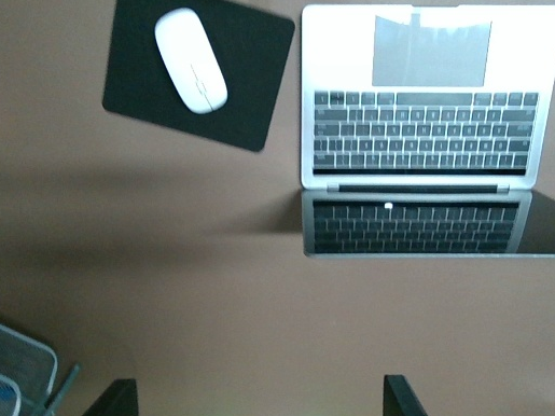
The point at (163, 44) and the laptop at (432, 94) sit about 321 millimeters from each other.
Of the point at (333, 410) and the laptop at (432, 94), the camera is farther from the point at (333, 410).
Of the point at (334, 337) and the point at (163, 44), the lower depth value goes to the point at (163, 44).
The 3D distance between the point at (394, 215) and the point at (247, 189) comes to 196 millimeters.
